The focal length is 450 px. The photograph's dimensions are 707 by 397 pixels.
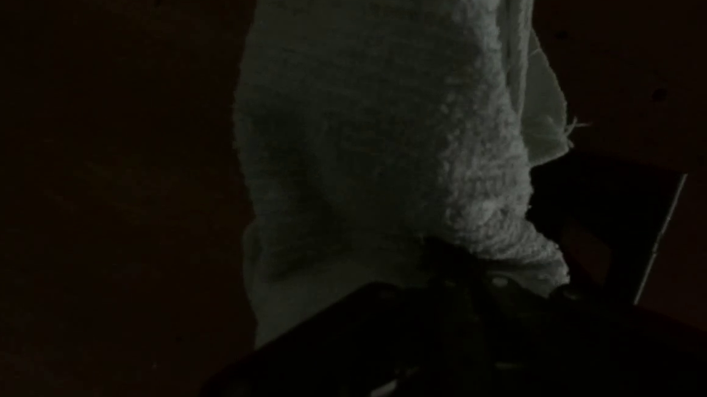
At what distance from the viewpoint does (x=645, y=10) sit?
0.836 ft

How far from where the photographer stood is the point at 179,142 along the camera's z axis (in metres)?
0.32

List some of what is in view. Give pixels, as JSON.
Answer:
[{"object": "towel", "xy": [372, 134]}]

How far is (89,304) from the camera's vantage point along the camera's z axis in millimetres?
360

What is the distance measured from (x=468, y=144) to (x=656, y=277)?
9.58 inches

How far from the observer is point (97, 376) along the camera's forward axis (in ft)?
1.23

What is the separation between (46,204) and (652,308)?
0.44 meters

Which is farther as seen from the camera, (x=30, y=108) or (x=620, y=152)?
(x=30, y=108)

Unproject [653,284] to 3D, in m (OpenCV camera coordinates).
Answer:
(0.198, 0.057, 0.290)

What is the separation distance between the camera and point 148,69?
0.31m

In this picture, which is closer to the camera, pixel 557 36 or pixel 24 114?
pixel 557 36

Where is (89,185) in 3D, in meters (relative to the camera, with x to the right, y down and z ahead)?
(-0.194, -0.010, 0.336)

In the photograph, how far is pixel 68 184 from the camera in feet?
1.11

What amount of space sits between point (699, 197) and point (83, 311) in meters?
0.45

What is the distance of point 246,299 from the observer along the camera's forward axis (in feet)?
1.11

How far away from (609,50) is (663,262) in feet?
0.46

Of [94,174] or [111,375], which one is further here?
[111,375]

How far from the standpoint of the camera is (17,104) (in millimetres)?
330
